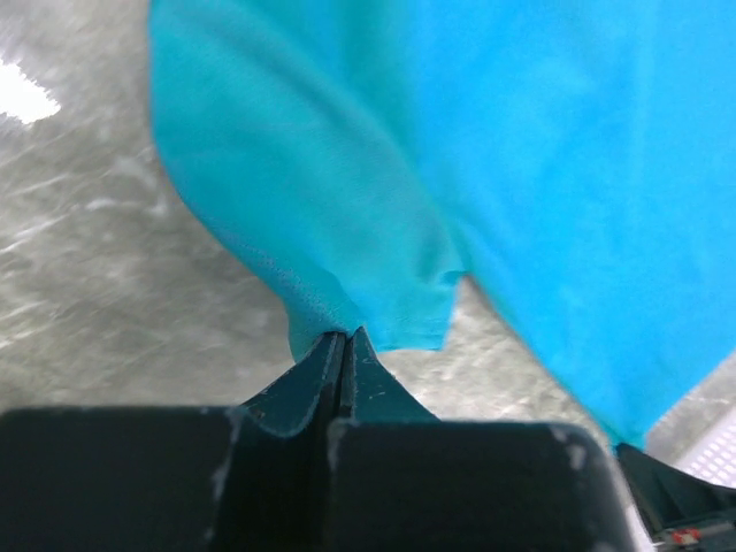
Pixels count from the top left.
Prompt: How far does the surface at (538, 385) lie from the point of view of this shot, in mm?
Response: 329 millimetres

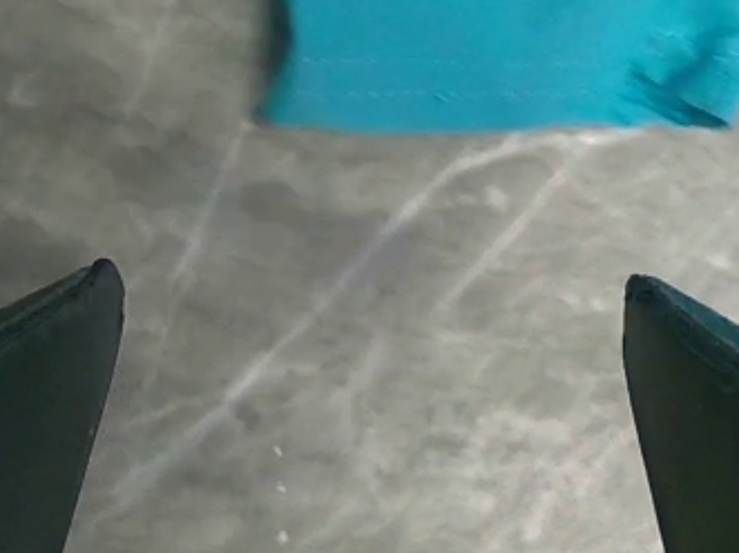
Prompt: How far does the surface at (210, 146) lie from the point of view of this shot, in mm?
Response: 168 millimetres

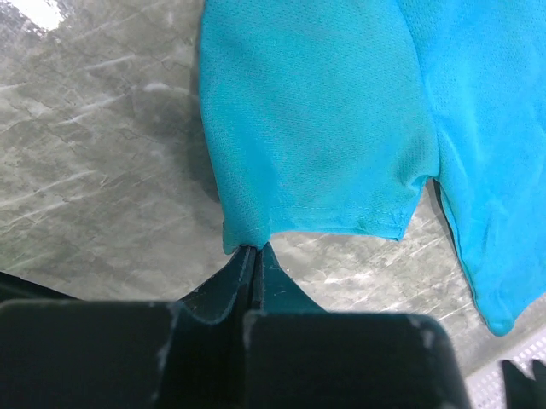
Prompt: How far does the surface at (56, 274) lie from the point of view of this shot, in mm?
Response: 156 millimetres

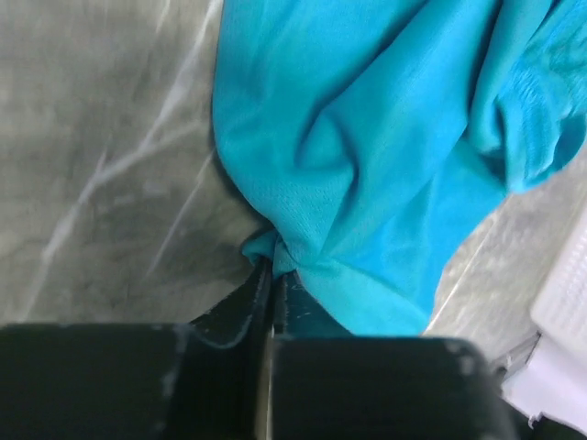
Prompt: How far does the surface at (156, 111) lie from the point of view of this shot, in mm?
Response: 103 millimetres

